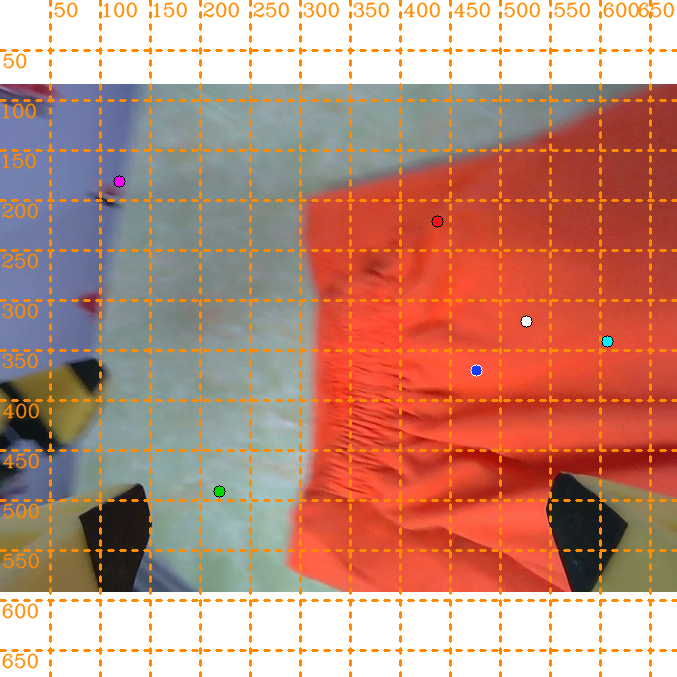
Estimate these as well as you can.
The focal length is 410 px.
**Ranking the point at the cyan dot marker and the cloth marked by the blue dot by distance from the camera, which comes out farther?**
The cloth marked by the blue dot.

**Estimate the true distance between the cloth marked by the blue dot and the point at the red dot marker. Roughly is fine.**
Around 10 cm.

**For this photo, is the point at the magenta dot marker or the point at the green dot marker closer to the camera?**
The point at the green dot marker.

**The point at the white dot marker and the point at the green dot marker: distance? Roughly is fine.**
Around 34 cm.

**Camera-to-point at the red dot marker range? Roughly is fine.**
Around 26 cm.

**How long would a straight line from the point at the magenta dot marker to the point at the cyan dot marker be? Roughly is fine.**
Around 73 cm.

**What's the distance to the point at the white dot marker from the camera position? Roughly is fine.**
Around 23 cm.

